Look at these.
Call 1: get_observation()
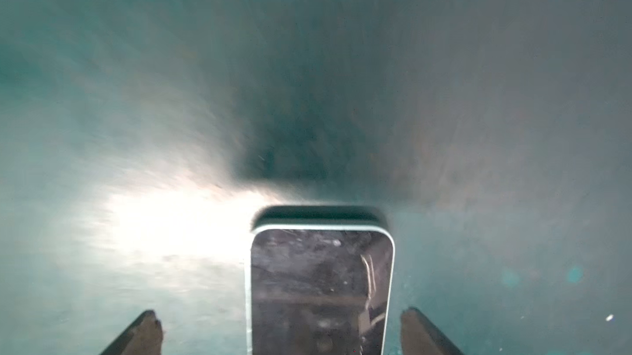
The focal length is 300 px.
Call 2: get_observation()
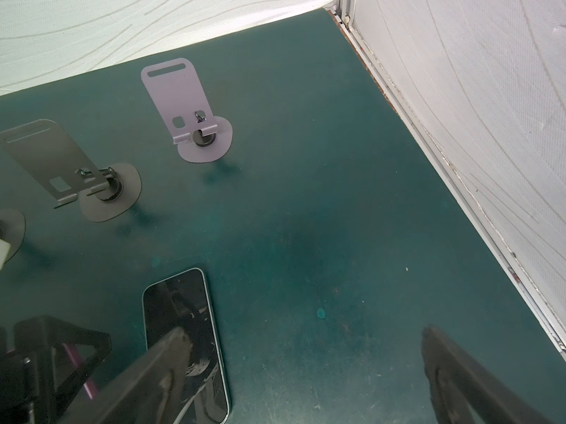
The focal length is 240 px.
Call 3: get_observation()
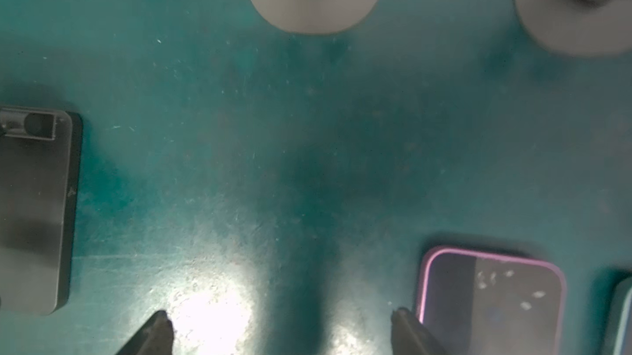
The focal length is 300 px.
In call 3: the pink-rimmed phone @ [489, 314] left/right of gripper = right
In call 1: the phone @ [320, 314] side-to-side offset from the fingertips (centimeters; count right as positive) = 2.2
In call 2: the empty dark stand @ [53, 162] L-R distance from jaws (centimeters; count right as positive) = -27.1
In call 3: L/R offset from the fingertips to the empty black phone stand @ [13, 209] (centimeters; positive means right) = -16.0
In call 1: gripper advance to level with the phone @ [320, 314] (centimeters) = 4.0
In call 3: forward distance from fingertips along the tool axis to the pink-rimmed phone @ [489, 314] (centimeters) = 4.7
